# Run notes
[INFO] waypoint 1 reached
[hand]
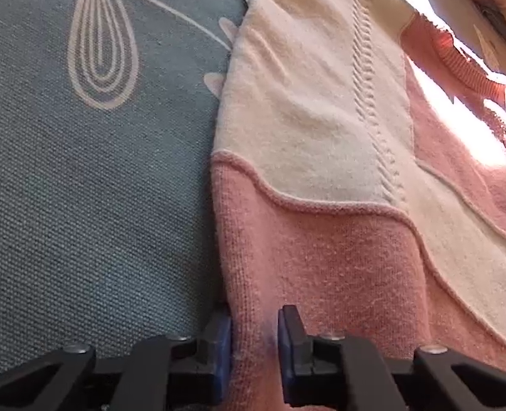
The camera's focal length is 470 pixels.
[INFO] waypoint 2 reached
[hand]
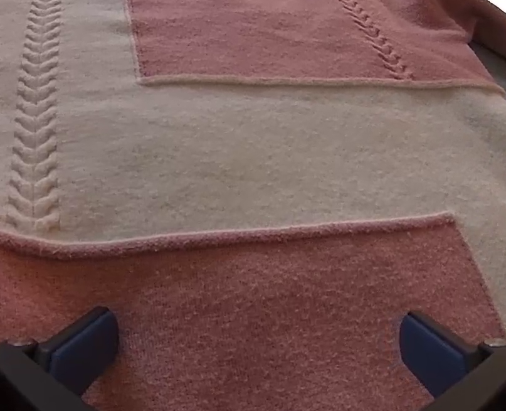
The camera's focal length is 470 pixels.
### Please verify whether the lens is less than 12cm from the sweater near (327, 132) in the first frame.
No.

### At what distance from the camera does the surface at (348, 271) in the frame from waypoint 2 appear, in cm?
18.9cm.

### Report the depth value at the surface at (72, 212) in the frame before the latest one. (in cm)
14.7cm.

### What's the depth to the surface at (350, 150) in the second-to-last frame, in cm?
23.8cm.

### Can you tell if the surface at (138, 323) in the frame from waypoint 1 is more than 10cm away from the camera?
Yes.

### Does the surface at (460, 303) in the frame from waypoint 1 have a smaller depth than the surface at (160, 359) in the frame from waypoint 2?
No.

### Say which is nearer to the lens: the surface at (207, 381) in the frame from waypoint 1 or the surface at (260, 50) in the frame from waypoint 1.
The surface at (207, 381) in the frame from waypoint 1.

